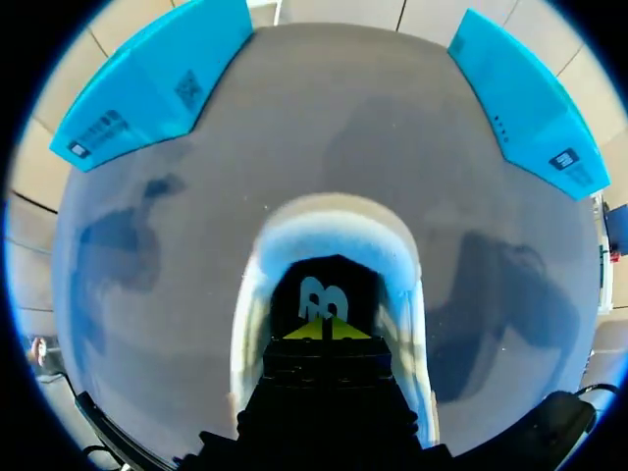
how far away is the insole at <339, 280> from the camera in this shot
No need to be exact.
Answer: It's 4 inches away.
How far away from the viewer does the surface at <163, 317> sit? No need to be exact.
Answer: Around 6 inches.
Of the surface at <188, 258> and the surface at <317, 78>, which sits deeper in the scene?
Answer: The surface at <317, 78> is the more distant one.
hey which is further back, the surface at <203, 187> or the surface at <287, 69>
Answer: the surface at <287, 69>
